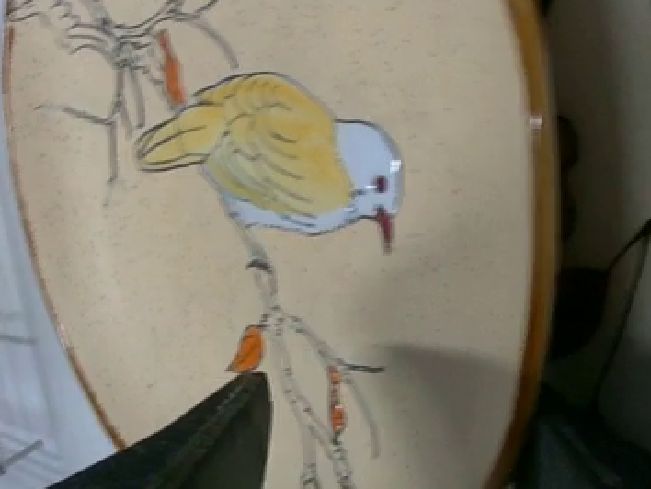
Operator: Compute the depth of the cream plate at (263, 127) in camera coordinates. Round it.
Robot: Around 17 centimetres.
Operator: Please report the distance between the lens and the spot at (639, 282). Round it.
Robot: 11 centimetres from the camera.
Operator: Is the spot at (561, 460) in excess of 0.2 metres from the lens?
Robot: no
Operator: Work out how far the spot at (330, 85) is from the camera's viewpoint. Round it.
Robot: Roughly 15 centimetres.
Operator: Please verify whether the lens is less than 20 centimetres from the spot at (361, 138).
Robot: yes
